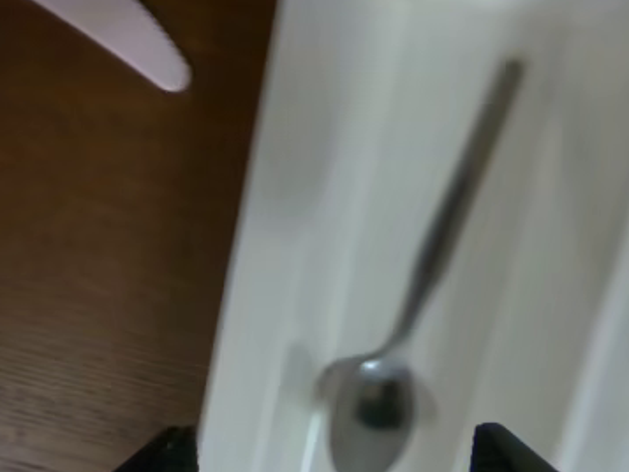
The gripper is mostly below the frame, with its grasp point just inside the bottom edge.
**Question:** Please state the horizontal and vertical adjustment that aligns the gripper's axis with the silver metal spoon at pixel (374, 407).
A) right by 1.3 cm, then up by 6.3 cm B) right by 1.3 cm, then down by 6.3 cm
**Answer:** B

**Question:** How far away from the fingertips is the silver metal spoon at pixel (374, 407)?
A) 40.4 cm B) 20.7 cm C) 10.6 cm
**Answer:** C

